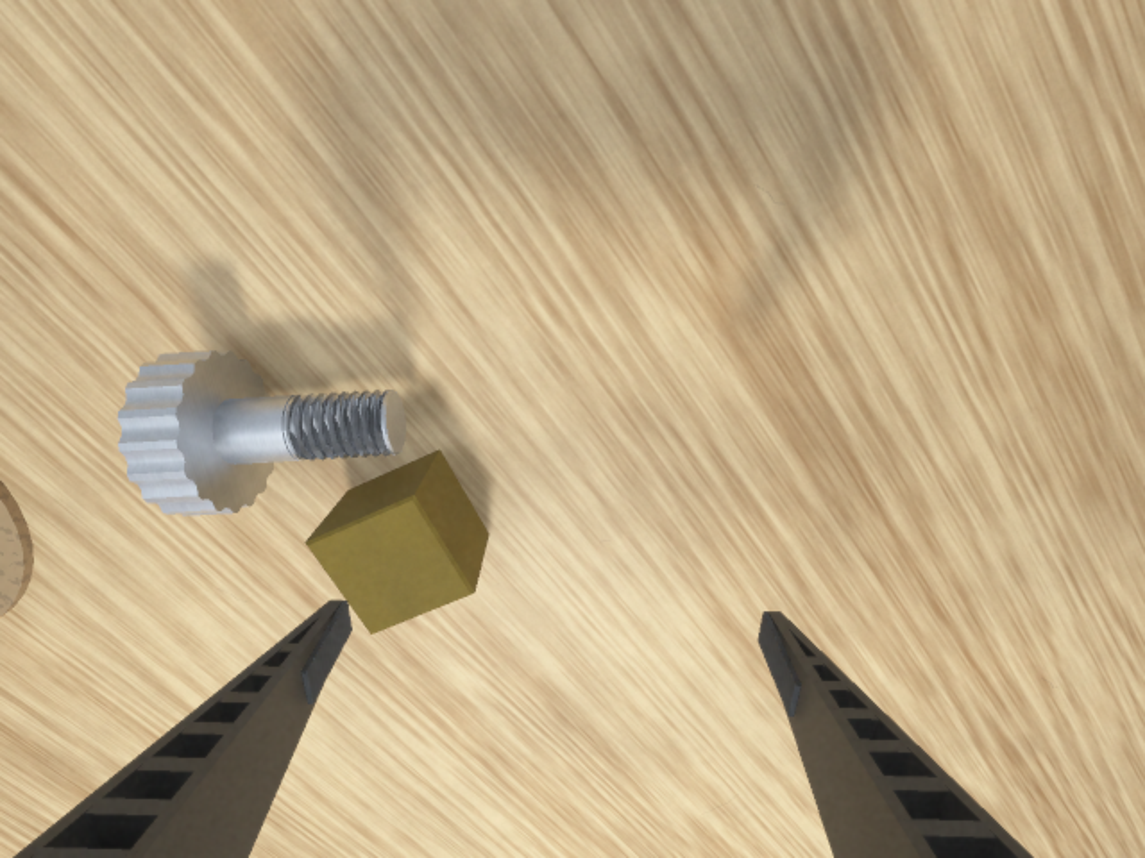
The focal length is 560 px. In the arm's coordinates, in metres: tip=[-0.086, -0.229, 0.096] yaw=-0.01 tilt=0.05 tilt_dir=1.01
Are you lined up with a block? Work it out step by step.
Block: at (403, 544)
Where the gripper would land: (558, 476)
Error right in the picture ≈ -0.045 m
Error up in the picture ≈ -0.005 m
Picture right, in the arm's axes = (cos(yaw), sin(yaw)) = (cos(-0.01), sin(-0.01)) = (1.000, -0.010)
Picture up, in the arm's axes = (-sin(yaw), cos(yaw)) = (0.010, 1.000)
Move = error right · picture right + error up · picture up = -0.045 · (1.000, -0.010) + (-0.005) · (0.010, 1.000) = (-0.045, -0.005) m
New position = tip + move = (-0.086, -0.229) + (-0.045, -0.005) = (-0.131, -0.234) m
Distance to move = √((-0.045)² + (-0.005)²) = 0.045 m
Lined up (within 0.02 m)? 0.045 ≥ 0.02, so no
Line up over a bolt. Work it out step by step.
Bolt: at (220, 431)
Where the gripper would land: (558, 476)
Error right in the picture ≈ -0.094 m
Error up in the picture ≈ 0.028 m
Picture right, in the arm's axes = (cos(yaw), sin(yaw)) = (cos(-0.01), sin(-0.01)) = (1.000, -0.010)
Picture up, in the arm's axes = (-sin(yaw), cos(yaw)) = (0.010, 1.000)
Move = error right · picture right + error up · picture up = -0.094 · (1.000, -0.010) + 0.028 · (0.010, 1.000) = (-0.094, 0.029) m
New position = tip + move = (-0.086, -0.229) + (-0.094, 0.029) = (-0.180, -0.200) m
Distance to move = √((-0.094)² + 0.029²) = 0.098 m
Lined up already (within 0.02 m)? 0.098 ≥ 0.02, so no
